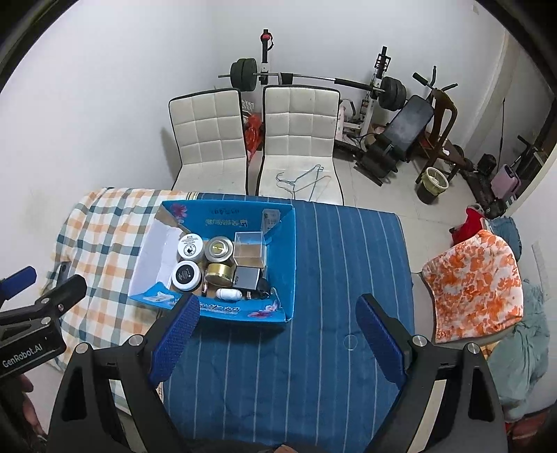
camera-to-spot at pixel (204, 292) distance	47.8 cm.
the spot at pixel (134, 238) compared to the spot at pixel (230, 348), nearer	The spot at pixel (230, 348).
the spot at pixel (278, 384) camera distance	38.9 cm.
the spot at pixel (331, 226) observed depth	59.4 cm.
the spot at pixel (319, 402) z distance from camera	36.8 cm.
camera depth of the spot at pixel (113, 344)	38.9 cm.
